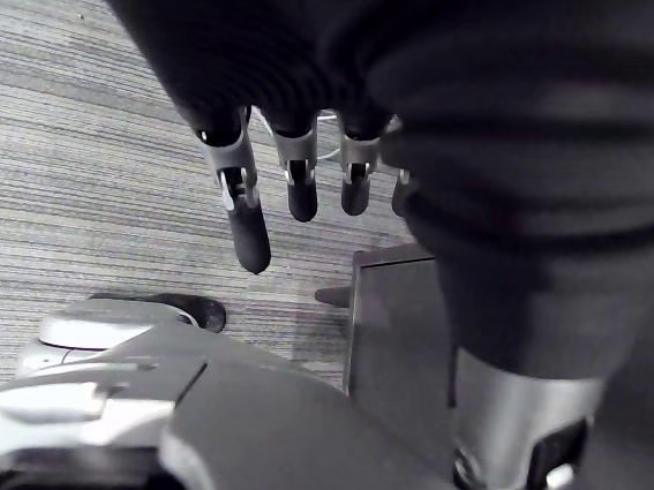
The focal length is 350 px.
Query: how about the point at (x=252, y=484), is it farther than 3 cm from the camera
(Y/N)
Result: Y
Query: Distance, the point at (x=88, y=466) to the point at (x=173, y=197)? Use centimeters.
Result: around 53.5 cm
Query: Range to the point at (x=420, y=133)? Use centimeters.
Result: around 6.1 cm
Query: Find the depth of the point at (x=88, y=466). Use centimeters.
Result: around 6.2 cm
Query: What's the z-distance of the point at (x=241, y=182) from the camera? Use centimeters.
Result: around 14.6 cm
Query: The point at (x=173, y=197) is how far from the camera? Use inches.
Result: around 21.6 in
